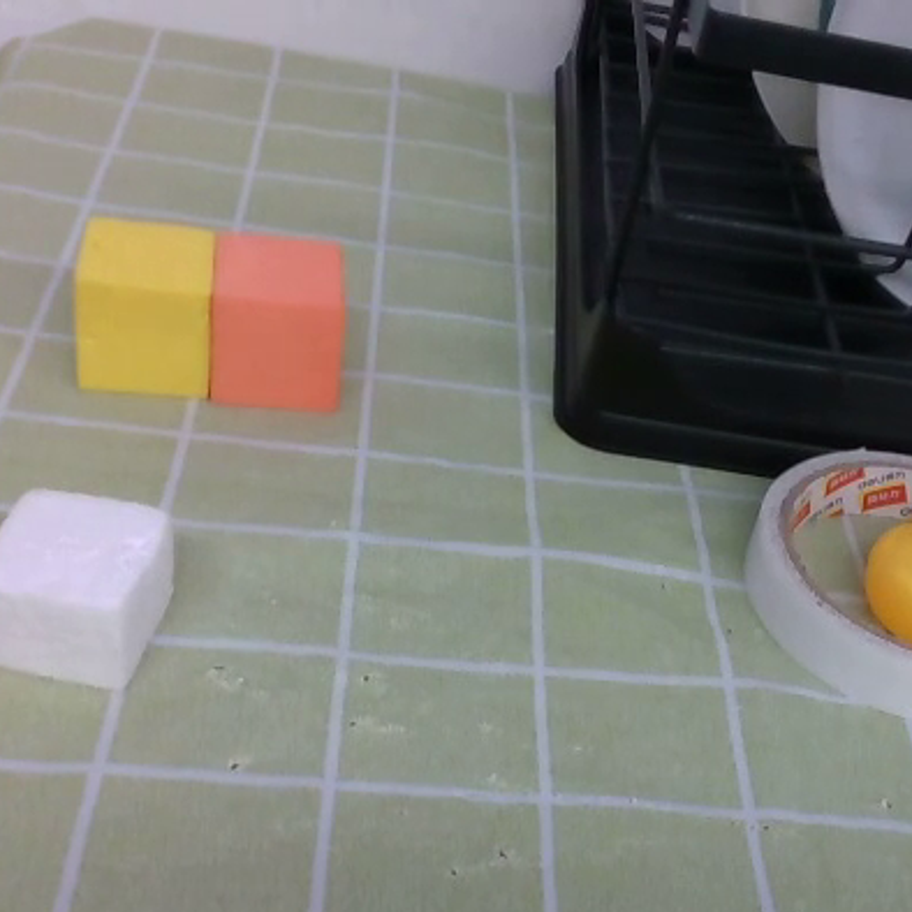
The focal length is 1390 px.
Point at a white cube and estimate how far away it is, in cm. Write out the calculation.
Position in the image: (75, 586)
Edge pixels: (53, 676), (89, 497)
Size in pixels = √((89 − 53)² + (676 − 497)²) = 183 px
True size ≈ 4.4 cm
Distance = focal length × true size / size in pixels = 1390 × 4.4 / 183 = 33.4 cm
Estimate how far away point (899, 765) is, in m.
0.368
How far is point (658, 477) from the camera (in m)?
0.446
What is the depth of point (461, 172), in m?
0.585
